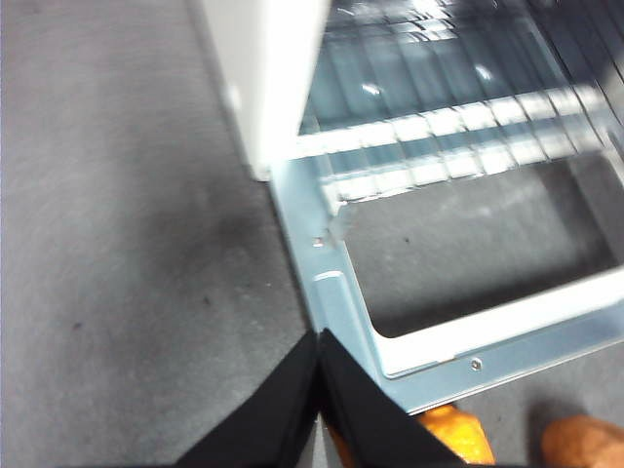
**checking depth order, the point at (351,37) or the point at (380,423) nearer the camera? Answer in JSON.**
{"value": "point at (380,423)"}

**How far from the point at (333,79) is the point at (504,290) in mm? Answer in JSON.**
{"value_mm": 203}

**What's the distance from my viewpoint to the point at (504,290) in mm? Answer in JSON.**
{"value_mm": 326}

